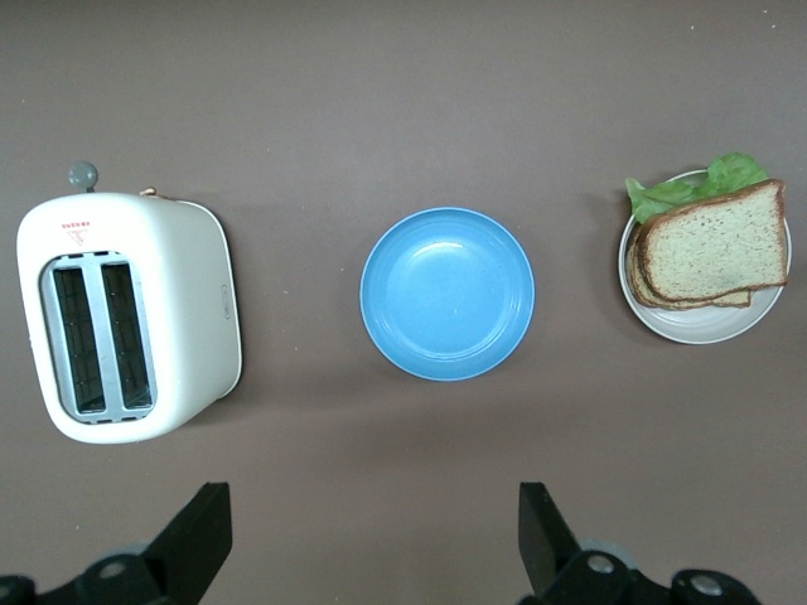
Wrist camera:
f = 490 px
the toaster at x=127, y=316 offset from fingertips ... 9.7 inches to the left / 1.1 inches up / 11.2 inches forward
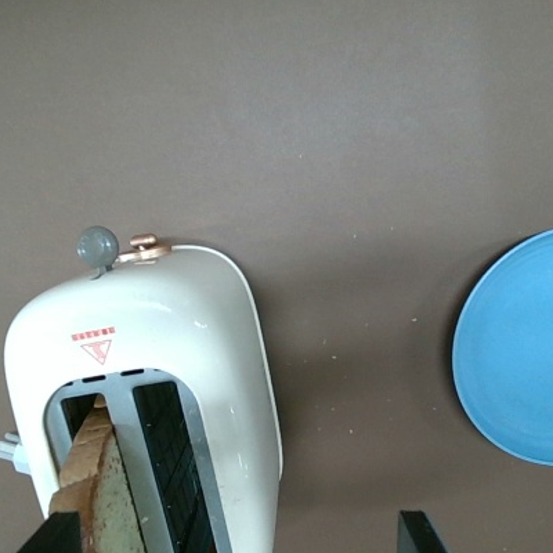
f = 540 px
the white toaster at x=176, y=342 offset from fingertips ... 1.7 inches to the left / 1.6 inches up / 4.8 inches forward
